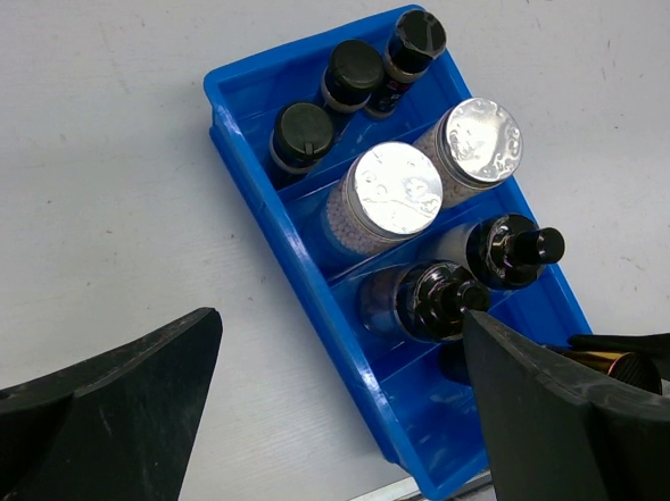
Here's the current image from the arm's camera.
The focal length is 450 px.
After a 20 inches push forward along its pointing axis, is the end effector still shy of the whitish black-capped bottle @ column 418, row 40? nope
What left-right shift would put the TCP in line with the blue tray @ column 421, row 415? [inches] right 2.6 inches
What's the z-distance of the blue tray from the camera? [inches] 16.1 inches
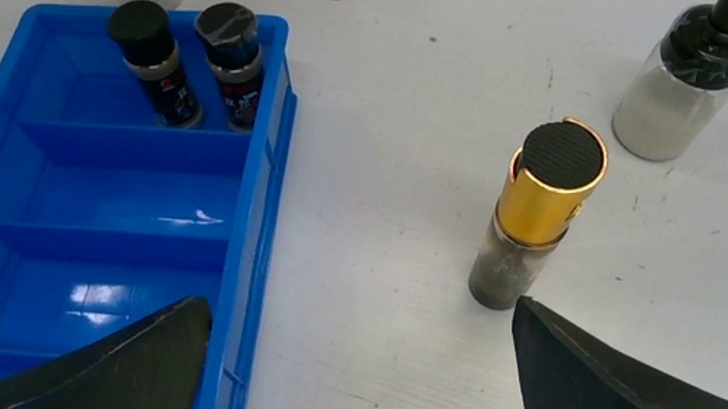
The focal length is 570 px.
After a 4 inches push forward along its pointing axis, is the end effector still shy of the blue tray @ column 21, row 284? yep
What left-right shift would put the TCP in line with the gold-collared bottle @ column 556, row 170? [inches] right 3.4 inches
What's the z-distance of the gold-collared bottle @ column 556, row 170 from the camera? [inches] 10.4 inches
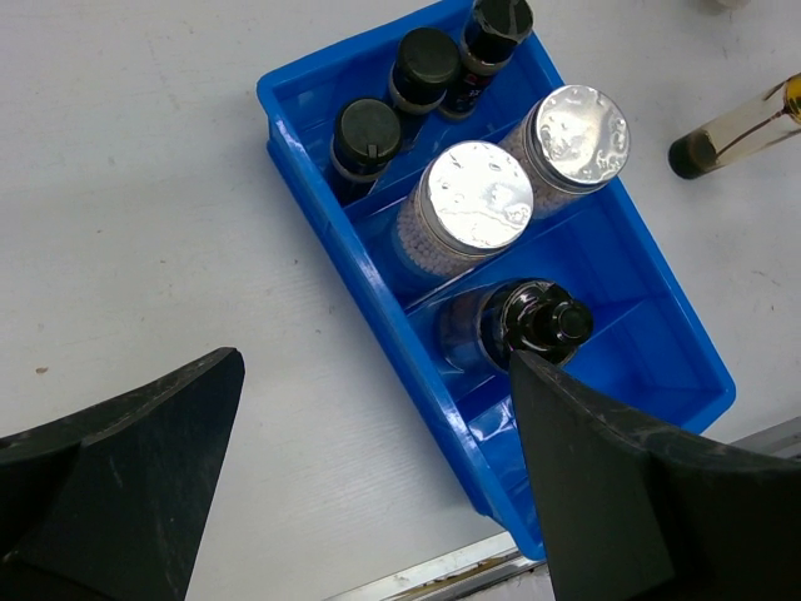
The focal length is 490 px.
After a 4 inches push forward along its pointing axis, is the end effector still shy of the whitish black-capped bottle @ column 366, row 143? yep
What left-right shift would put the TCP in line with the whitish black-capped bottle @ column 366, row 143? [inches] left 0.4 inches
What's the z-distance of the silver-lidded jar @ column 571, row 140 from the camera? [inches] 10.2 inches
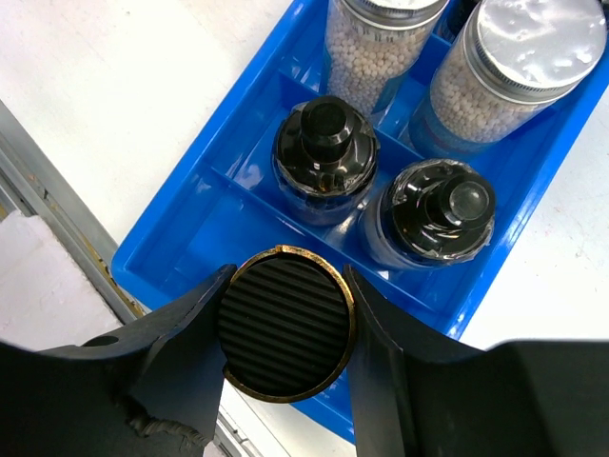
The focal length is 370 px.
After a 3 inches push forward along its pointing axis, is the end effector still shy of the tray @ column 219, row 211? yep
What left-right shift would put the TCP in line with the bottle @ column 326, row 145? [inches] right 0.6 inches
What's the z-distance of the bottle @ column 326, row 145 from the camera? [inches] 6.6 inches
